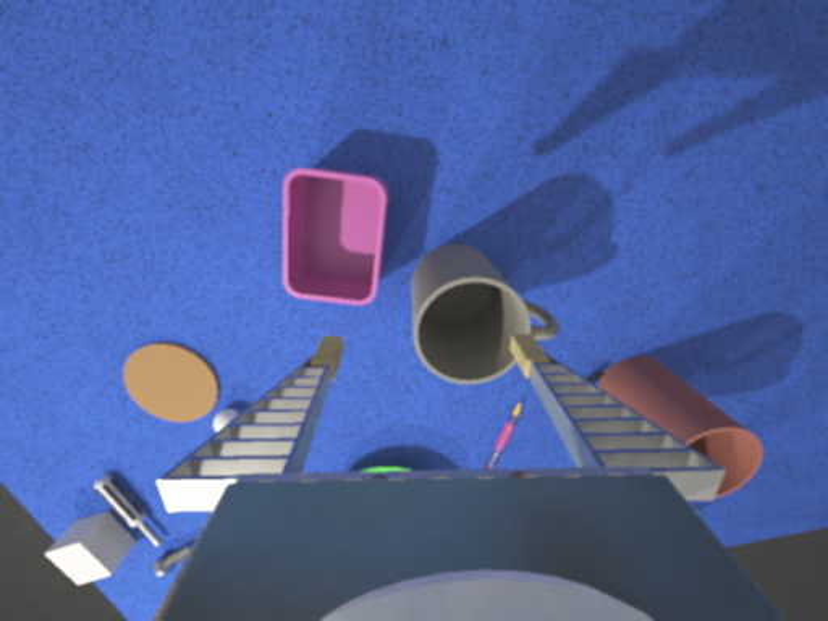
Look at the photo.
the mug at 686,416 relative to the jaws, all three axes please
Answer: Looks like 20.7 cm to the right, 10.3 cm down and 6.9 cm forward.
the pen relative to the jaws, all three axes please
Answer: Looks like 9.3 cm to the right, 19.4 cm down and 15.0 cm forward.
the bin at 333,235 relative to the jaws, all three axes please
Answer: Looks like 7.2 cm to the left, 2.1 cm up and 16.0 cm forward.
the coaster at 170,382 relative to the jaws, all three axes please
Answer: Looks like 24.6 cm to the left, 12.4 cm down and 15.7 cm forward.
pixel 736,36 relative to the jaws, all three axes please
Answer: Looks like 23.6 cm to the right, 16.6 cm up and 16.4 cm forward.
